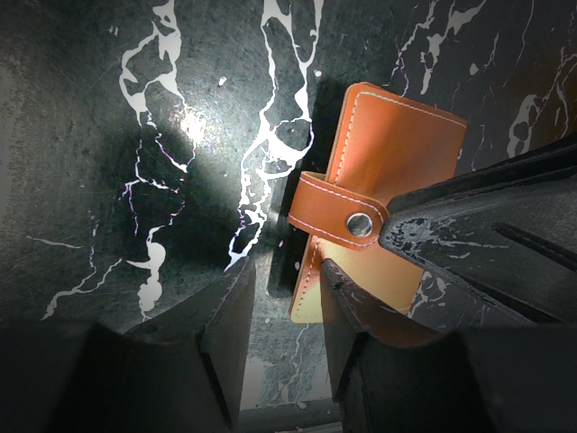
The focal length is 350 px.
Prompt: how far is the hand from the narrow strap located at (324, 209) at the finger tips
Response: 3.1 centimetres

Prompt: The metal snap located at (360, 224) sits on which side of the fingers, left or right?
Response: right

